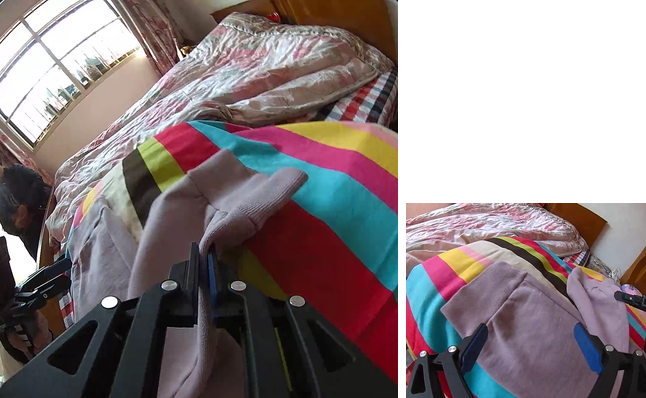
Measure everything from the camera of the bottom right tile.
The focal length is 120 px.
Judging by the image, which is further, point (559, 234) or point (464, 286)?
point (559, 234)

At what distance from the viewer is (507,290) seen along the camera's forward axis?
17.4 cm

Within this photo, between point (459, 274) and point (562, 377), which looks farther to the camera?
point (459, 274)

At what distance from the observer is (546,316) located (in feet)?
0.550

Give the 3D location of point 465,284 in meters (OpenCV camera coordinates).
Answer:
(-0.093, -0.024, 0.163)

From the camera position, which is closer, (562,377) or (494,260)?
(562,377)

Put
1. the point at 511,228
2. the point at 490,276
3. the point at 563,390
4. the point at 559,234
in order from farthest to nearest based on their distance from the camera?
the point at 559,234, the point at 511,228, the point at 490,276, the point at 563,390

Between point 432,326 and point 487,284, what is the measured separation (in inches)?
4.14

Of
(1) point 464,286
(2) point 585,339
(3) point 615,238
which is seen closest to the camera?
(2) point 585,339

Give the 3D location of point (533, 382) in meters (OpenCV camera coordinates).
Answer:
(0.008, 0.103, 0.121)

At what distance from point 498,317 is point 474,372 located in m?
0.083

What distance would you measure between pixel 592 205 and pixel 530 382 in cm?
165.1

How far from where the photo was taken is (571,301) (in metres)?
0.227

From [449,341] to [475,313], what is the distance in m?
0.055

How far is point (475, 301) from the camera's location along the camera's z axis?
0.502 feet

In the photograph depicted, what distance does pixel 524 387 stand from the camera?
11.6 cm

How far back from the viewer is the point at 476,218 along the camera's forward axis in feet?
2.321

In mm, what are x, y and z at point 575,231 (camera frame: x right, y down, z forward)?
(549, -772, 1072)

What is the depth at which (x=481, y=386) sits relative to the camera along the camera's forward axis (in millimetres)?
115

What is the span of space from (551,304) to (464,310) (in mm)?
130

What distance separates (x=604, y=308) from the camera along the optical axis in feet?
0.662

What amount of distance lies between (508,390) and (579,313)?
0.174m

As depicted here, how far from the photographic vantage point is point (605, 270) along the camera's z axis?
43.09 inches
